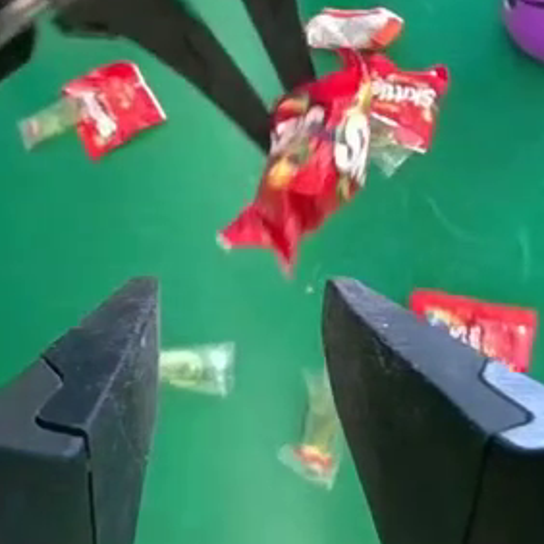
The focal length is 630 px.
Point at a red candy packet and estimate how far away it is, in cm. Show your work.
Position in the image: (120, 110)
Edge pixels: (77, 124), (146, 85)
Apparent size = sqrt((146 - 77)**2 + (124 - 85)**2) = 79 px
True size ~ 6.9 cm
Distance from the camera = focal length * true size / apparent size = 630 * 6.9 / 79 = 55.0 cm
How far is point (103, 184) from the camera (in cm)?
52.7
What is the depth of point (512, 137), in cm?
45.5
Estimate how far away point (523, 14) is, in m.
0.43
